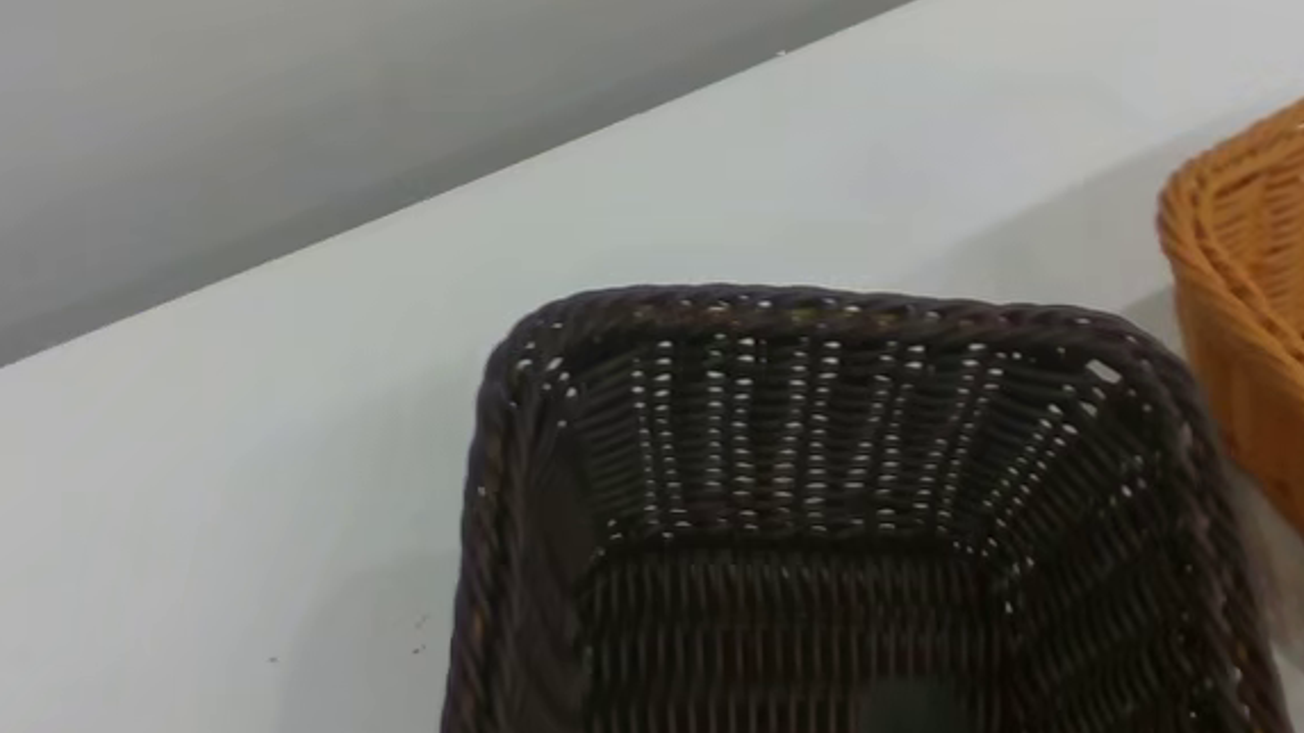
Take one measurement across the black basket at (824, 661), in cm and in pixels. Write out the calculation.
True size ≈ 20.5 cm
Opposite edges: (451, 643), (1266, 643)
Size in pixels = 1266 − 451 = 815 px
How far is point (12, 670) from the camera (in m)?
0.456
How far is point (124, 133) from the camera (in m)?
0.555
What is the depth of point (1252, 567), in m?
0.366
